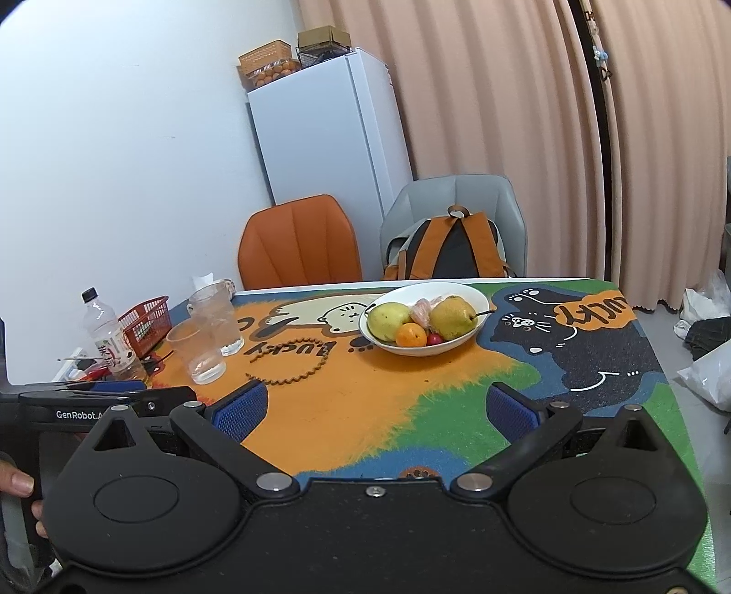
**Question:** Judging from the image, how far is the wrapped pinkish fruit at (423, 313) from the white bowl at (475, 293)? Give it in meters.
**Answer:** 0.123m

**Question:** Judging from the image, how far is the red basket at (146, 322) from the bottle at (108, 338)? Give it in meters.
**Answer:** 0.247m

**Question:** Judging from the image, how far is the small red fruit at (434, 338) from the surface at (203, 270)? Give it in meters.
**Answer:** 0.951m

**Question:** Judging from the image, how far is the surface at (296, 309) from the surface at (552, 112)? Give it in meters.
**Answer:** 1.455m

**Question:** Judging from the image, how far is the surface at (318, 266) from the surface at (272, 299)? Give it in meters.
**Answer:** 0.544m

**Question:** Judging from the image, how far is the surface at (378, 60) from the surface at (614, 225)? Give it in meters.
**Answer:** 1.386m

